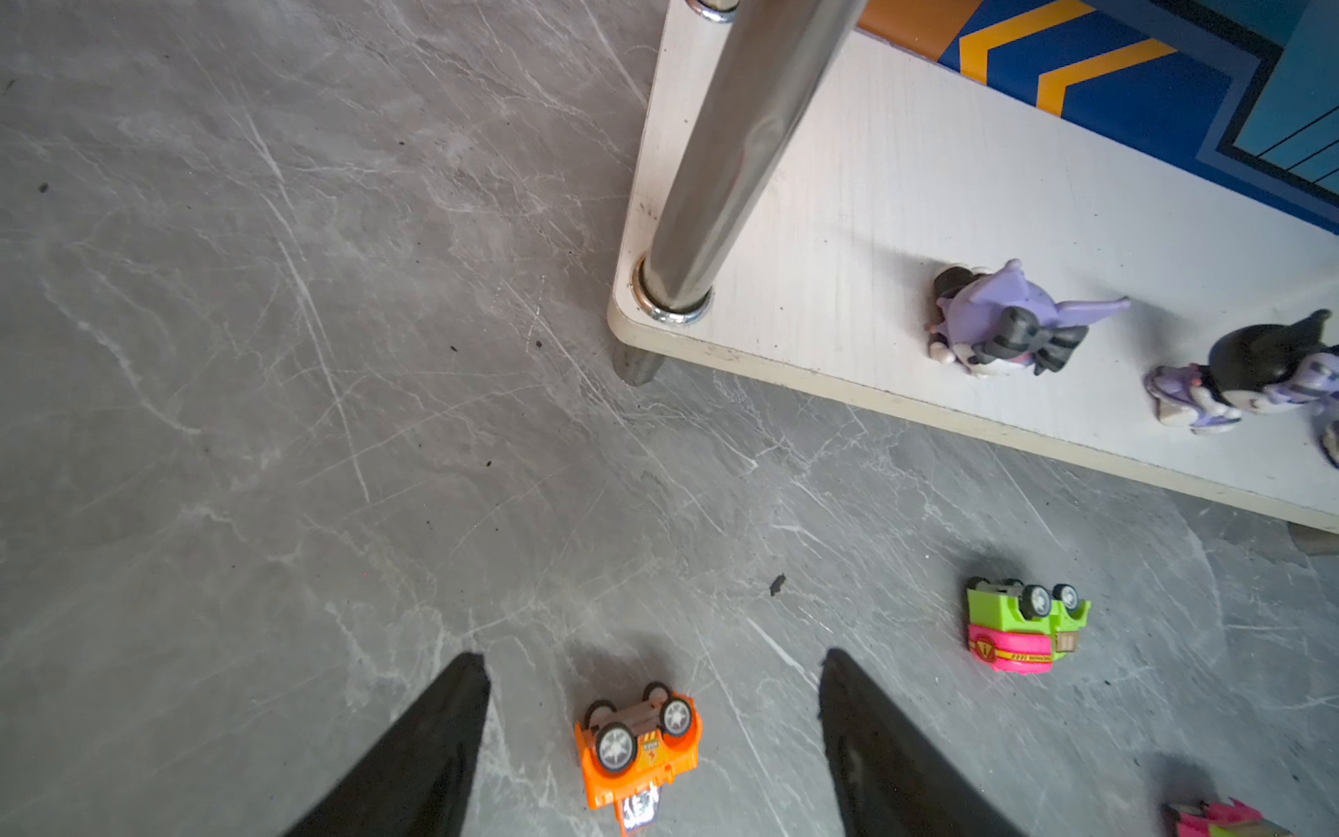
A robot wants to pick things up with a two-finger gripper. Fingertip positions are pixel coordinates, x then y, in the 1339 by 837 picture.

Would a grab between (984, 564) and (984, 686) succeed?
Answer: Yes

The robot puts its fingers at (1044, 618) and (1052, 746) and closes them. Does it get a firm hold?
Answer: No

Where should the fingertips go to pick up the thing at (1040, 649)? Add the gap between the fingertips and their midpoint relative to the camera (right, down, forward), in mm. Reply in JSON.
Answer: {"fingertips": [[997, 559], [1020, 695]], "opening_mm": 57, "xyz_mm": [174, 98, 229]}

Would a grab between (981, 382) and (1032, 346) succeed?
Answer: No

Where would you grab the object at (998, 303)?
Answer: [[920, 262], [1070, 395]]

